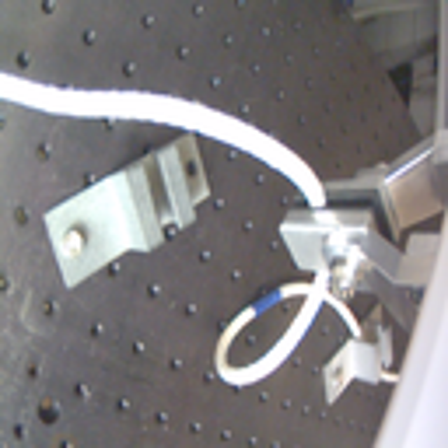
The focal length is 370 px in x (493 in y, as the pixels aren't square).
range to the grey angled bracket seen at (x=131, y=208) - 16.2 centimetres
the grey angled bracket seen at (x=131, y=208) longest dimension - 8.8 centimetres
